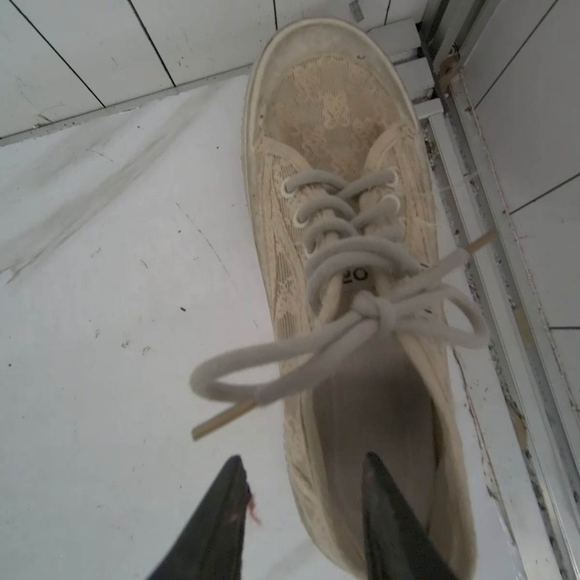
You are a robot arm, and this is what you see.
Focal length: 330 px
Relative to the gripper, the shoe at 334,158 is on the right.
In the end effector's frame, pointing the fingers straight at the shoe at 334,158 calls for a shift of 1.4 cm right and 7.1 cm up.
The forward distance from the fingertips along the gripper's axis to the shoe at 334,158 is 9.9 cm.
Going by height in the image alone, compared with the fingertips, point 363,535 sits lower.
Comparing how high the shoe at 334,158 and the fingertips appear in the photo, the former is higher.
